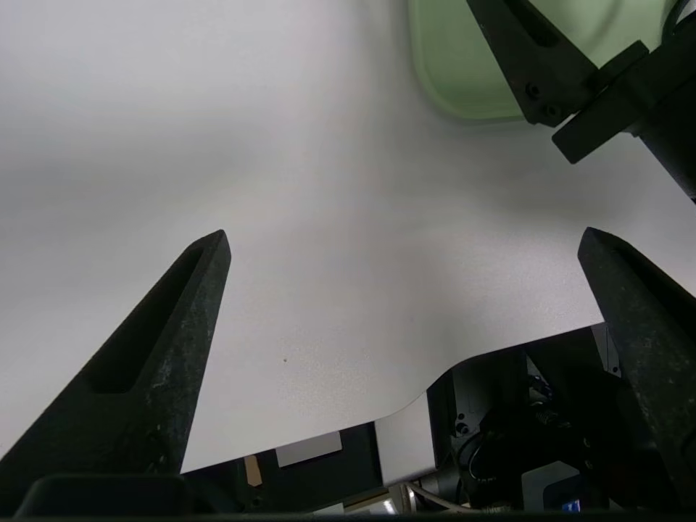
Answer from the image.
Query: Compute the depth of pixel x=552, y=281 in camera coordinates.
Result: Approximately 29.5cm.
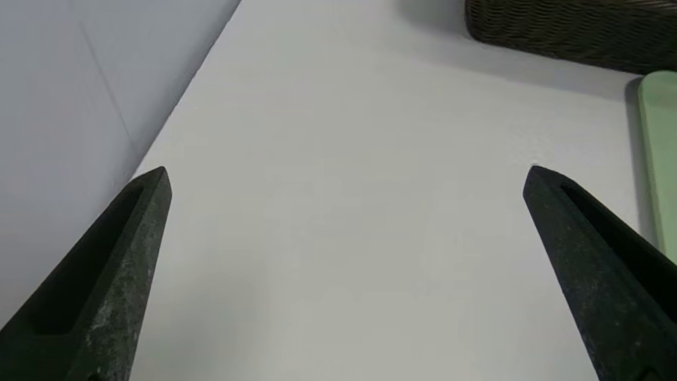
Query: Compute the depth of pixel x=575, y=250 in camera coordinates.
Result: Approximately 10.1cm.
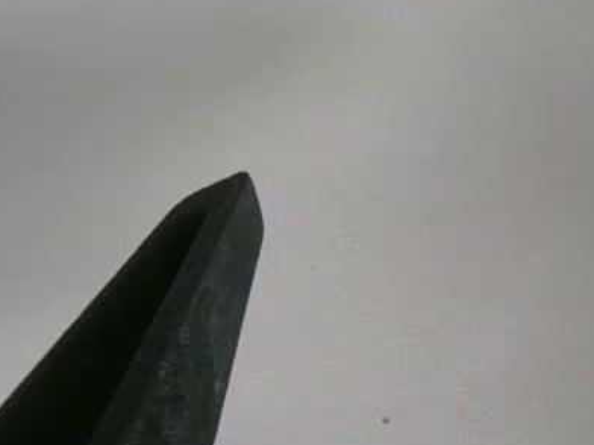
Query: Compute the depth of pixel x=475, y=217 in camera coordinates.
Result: Approximately 24.8cm.
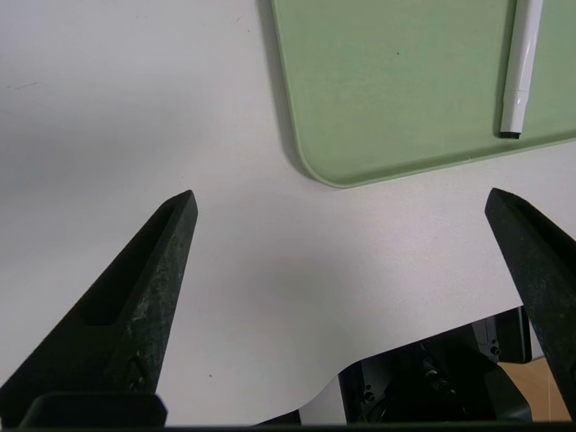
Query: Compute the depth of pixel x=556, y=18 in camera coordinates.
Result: Approximately 29.6cm.
